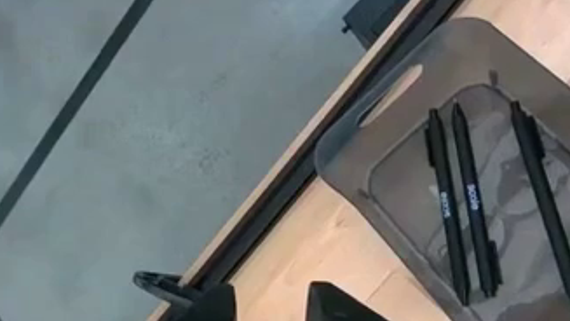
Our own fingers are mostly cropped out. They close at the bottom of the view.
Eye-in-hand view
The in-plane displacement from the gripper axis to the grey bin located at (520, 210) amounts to 198 mm right and 73 mm down.
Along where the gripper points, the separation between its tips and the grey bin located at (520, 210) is 269 mm.
